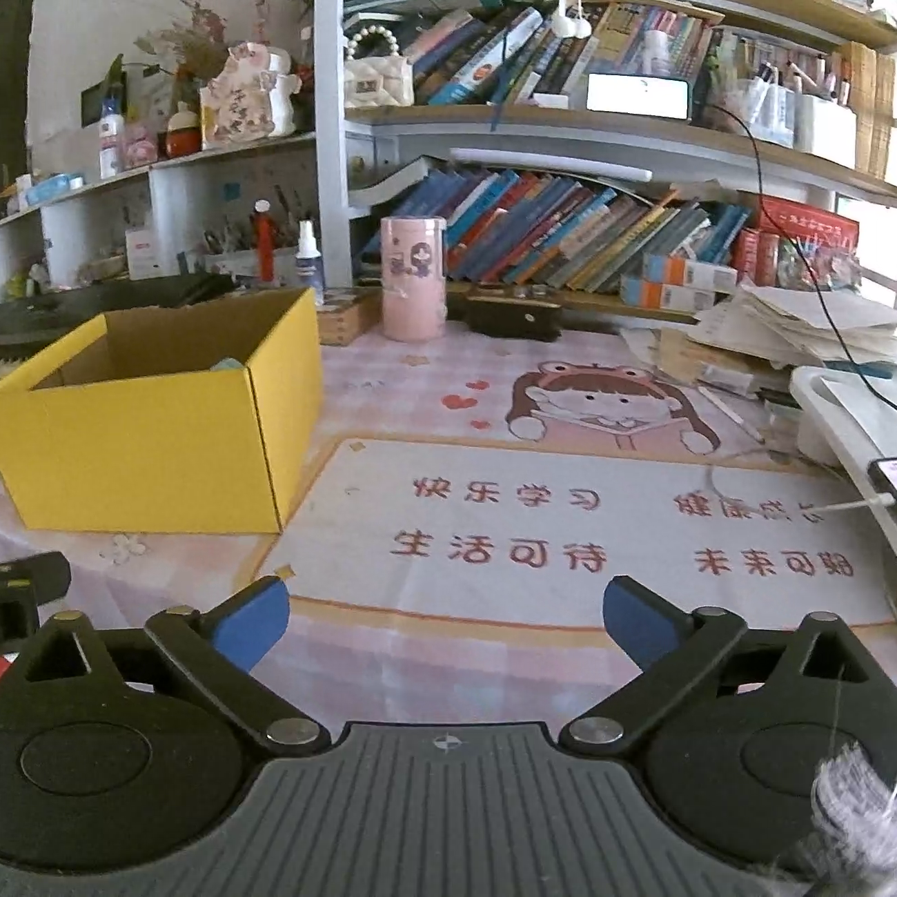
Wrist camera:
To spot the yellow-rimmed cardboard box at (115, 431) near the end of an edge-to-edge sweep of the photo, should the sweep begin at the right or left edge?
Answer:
right
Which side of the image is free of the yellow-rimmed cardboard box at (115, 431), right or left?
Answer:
right
